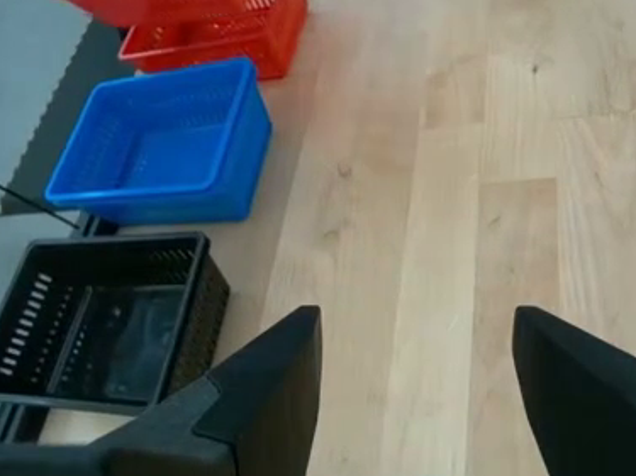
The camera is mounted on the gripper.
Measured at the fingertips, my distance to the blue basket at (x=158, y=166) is 40.6 cm.
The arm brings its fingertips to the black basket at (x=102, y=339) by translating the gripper 20.3 cm left, 14.5 cm down and 24.9 cm forward.
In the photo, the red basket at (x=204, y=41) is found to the left of the gripper.
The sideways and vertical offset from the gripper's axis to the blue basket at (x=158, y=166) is 18.8 cm left and 4.2 cm down.
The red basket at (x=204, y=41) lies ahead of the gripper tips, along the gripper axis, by 38.6 cm.
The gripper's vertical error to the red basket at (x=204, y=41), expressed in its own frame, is 5.7 cm up.
